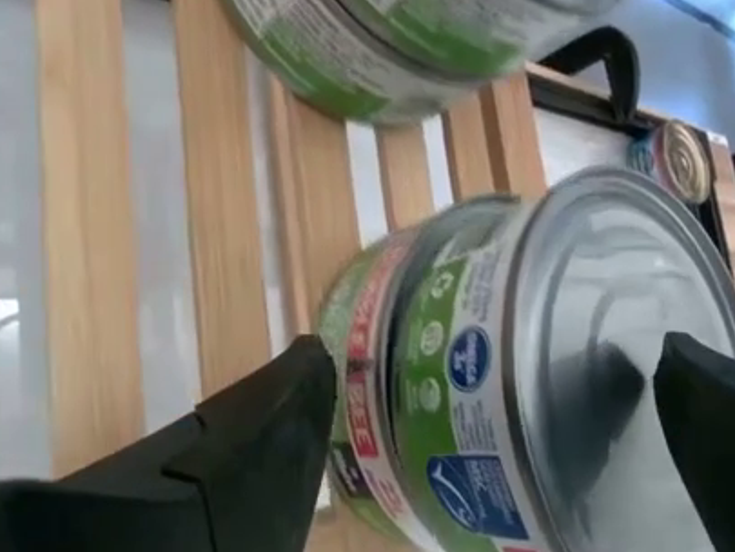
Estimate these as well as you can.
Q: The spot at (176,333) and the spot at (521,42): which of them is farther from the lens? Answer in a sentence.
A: For the spot at (176,333) versus the spot at (521,42), the deeper object is the spot at (176,333).
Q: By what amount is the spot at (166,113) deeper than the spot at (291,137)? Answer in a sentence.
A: From the viewpoint, the spot at (166,113) is farther than the spot at (291,137) by approximately 16.8 cm.
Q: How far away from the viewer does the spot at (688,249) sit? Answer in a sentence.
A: The spot at (688,249) appears at a camera distance of 12.1 cm.
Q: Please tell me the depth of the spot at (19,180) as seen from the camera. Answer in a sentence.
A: The spot at (19,180) has a depth from the camera of 27.3 cm.
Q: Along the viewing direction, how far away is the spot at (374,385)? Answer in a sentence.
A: From where the picture was taken, the spot at (374,385) is about 11.3 cm away.
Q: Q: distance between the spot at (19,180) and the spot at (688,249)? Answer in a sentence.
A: A string stretched from the spot at (19,180) to the spot at (688,249) would measure 27.0 cm.
